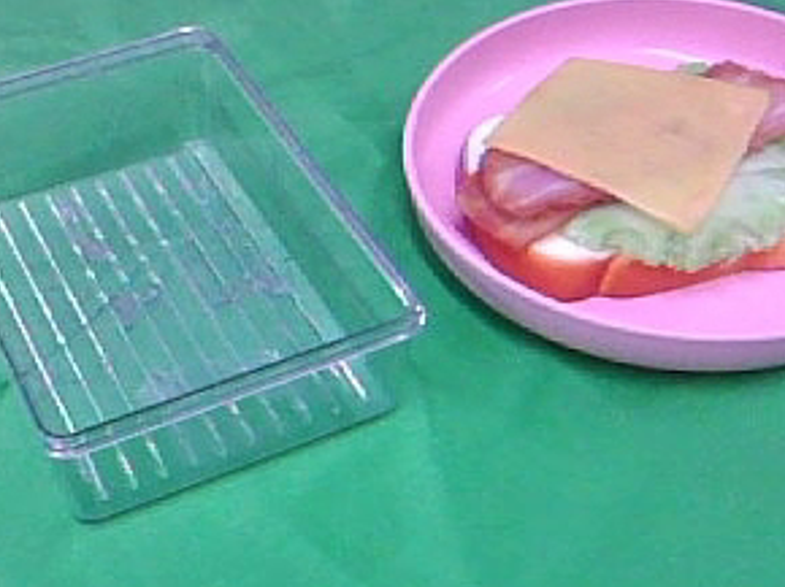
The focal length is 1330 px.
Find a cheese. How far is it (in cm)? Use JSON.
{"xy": [656, 139], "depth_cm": 50.4}
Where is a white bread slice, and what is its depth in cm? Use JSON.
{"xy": [553, 263], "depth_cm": 49.2}
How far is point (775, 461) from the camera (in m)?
0.454
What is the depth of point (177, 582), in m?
0.428
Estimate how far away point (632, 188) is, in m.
0.488
